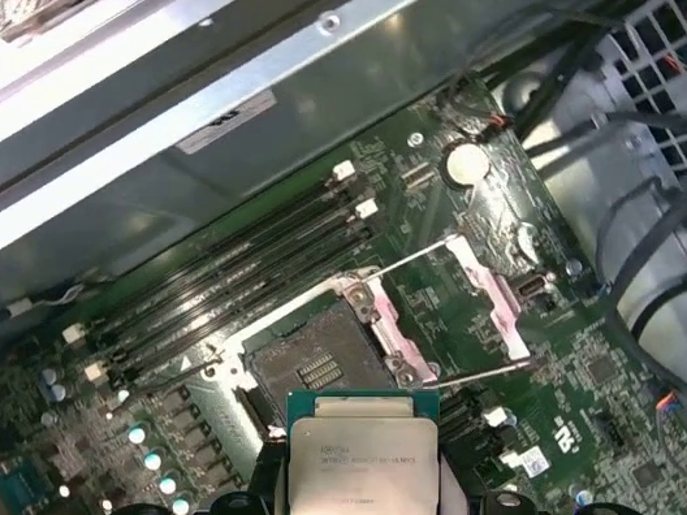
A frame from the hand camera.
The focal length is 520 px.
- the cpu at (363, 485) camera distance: 15 cm
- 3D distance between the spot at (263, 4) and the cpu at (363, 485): 13 cm
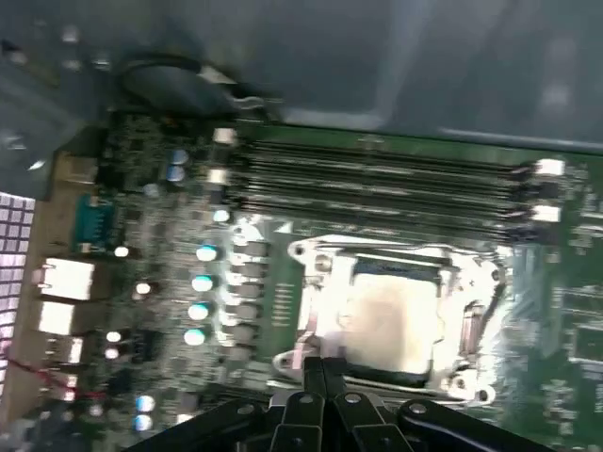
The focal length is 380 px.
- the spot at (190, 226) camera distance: 20 cm
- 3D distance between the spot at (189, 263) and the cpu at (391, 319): 10 cm
